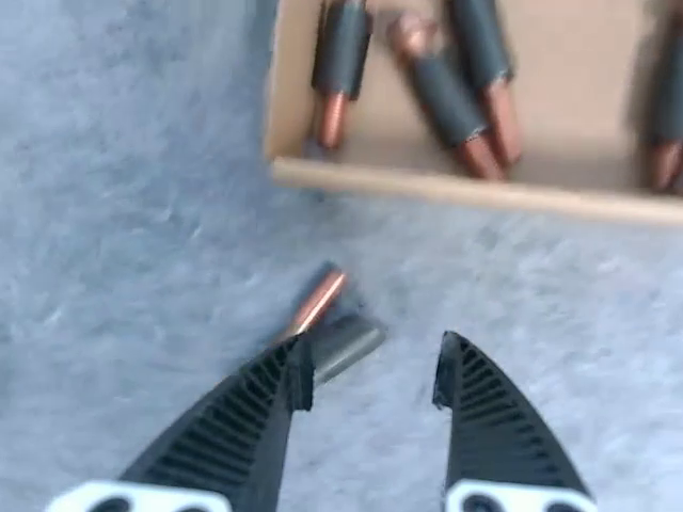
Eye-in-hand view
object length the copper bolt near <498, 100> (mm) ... 31
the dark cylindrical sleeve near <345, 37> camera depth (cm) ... 17.8
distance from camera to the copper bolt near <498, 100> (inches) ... 7.0
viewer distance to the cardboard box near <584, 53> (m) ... 0.183
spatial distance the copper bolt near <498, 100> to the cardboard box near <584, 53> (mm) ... 40
